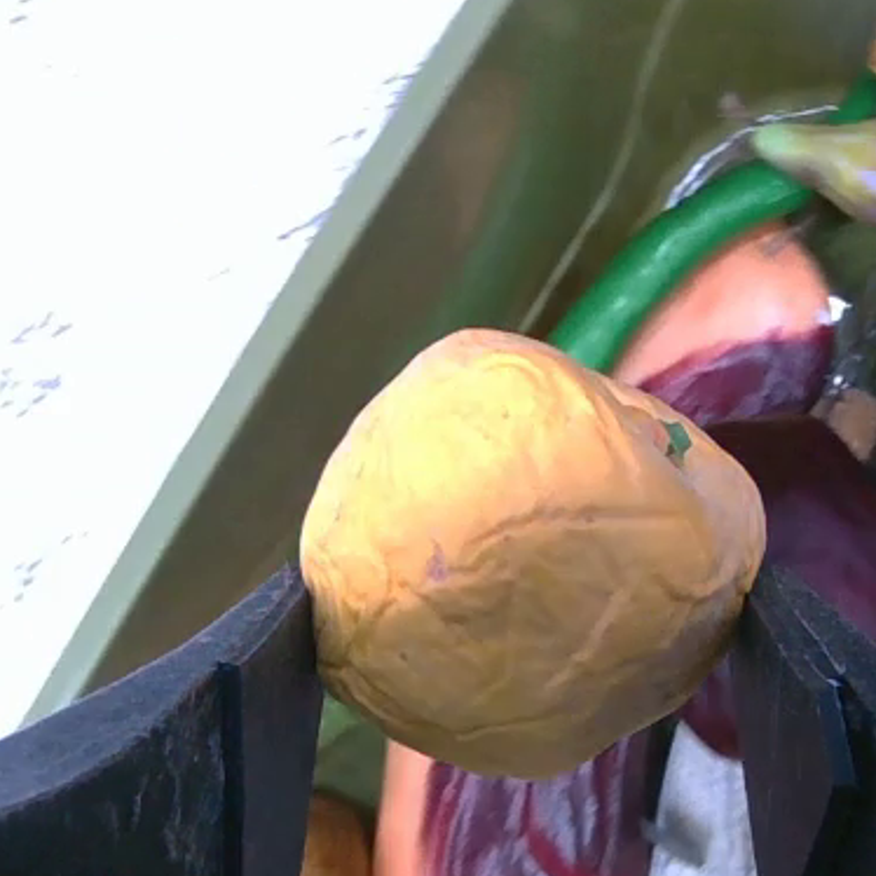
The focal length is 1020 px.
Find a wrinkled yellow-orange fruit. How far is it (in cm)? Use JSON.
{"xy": [530, 528], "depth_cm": 11.2}
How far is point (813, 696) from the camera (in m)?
0.096
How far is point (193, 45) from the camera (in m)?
0.366
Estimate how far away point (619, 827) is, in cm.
28.5
